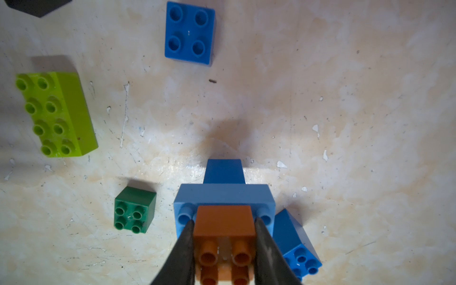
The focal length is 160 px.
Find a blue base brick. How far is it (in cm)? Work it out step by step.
Location: (223, 171)
Endpoints: (205, 171), (243, 171)
Size in pixels = 243 - 205 = 38 px
Actual size ≈ 3.2 cm
Depth = focal length * actual size / size in pixels = 160 * 3.2 / 38 = 13.5 cm
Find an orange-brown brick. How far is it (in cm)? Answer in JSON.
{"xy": [224, 216], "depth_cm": 8.7}
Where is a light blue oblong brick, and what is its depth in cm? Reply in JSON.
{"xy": [223, 195], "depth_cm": 10.3}
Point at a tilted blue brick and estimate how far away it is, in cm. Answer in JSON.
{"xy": [293, 237], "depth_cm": 14.0}
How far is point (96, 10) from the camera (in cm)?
12.2
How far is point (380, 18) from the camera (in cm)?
11.8
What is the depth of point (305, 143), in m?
0.147
